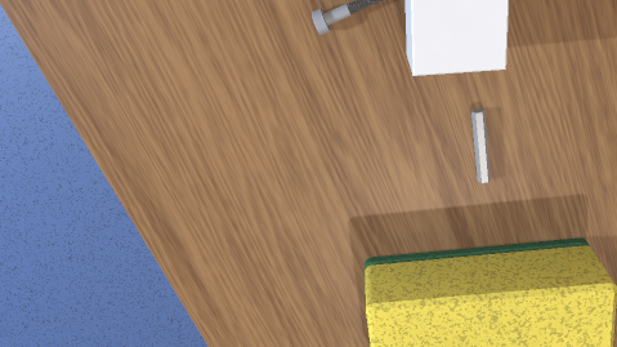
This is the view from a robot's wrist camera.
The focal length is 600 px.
Operator: Give me the depth of the sponge at pixel (487,327).
(A) 0.369 metres
(B) 0.791 metres
(C) 0.252 metres
(D) 0.540 metres
Robot: (C) 0.252 metres
Operator: The bolt at pixel (343,12) is how far from the camera?
(A) 0.475 metres
(B) 0.236 metres
Robot: (B) 0.236 metres
Operator: I'm wondering how far the surface at (296,50) is from the block at pixel (456,18).
(A) 0.071 metres
(B) 0.135 metres
Robot: (A) 0.071 metres
